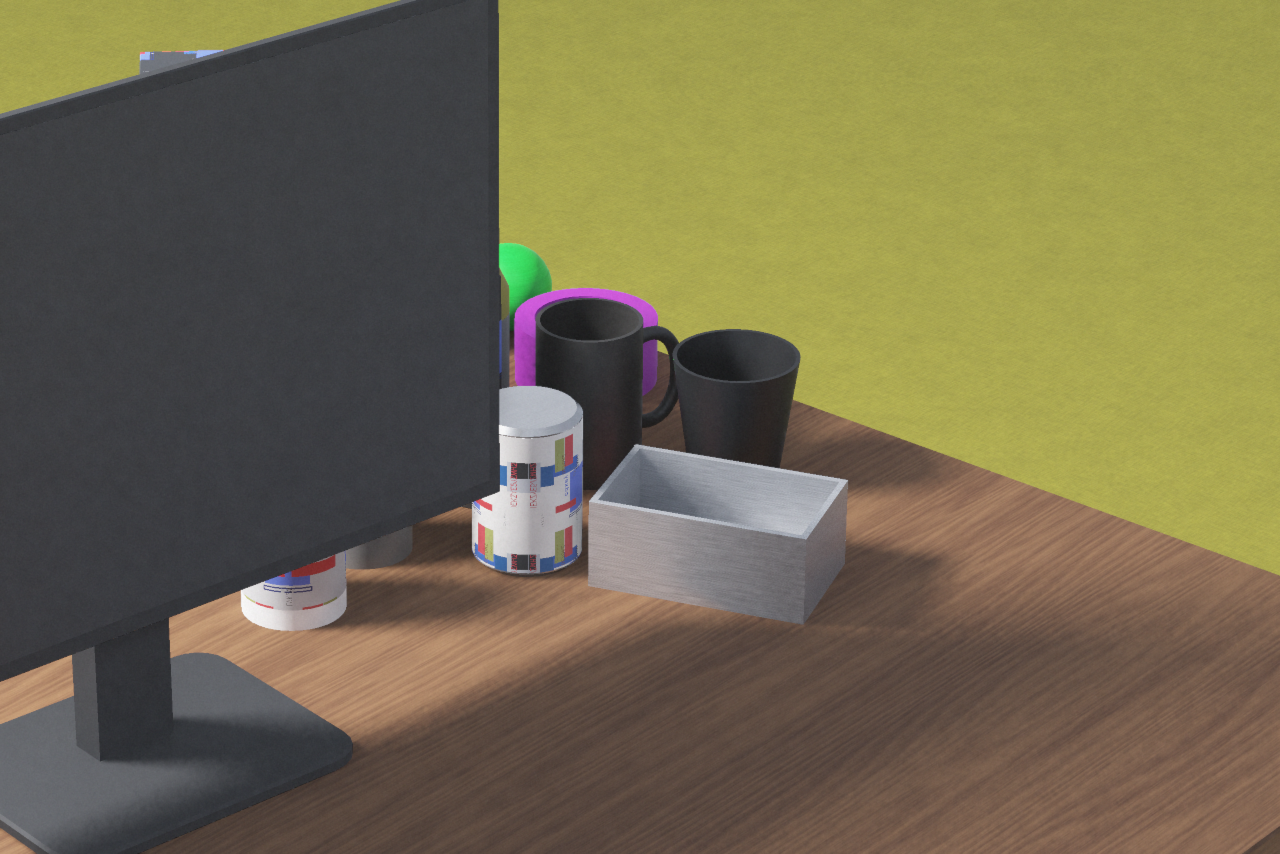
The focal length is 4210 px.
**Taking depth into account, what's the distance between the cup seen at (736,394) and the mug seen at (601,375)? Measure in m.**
0.09 m

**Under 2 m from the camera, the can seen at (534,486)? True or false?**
false

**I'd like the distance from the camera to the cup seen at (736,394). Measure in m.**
2.87 m

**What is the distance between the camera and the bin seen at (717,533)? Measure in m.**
2.75 m

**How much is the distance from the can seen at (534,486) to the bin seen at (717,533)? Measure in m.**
0.13 m

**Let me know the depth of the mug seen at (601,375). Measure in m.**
2.89 m

